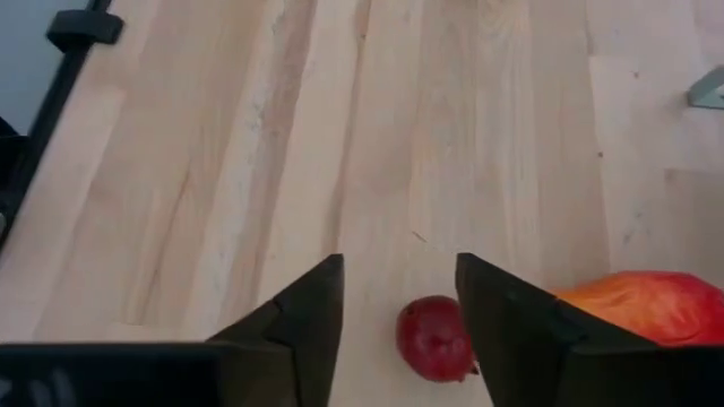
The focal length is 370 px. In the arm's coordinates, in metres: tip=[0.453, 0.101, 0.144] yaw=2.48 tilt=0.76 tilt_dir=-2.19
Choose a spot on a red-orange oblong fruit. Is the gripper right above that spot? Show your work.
Red-orange oblong fruit: at (664, 304)
Spot straight below the gripper: (389, 316)
Gap right in the picture ≈ 0.145 m
Gap up in the picture ≈ 0.001 m
Picture right, in the arm's axes = (cos(yaw), sin(yaw)) = (cos(2.48), sin(2.48)) = (-0.789, 0.614)
Picture up, in the arm's axes = (-sin(yaw), cos(yaw)) = (-0.614, -0.789)
Move = gap right × picture right + gap up × picture up = 0.145 × (-0.789, 0.614) + 0.001 × (-0.614, -0.789) = (-0.115, 0.088) m
Target = tip + move = (0.453, 0.101) + (-0.115, 0.088) = (0.338, 0.189) m
Length of the move = √((-0.115)² + 0.088²) = 0.145 m
Lined up (within 0.02 m)? 0.145 ≥ 0.02, so no
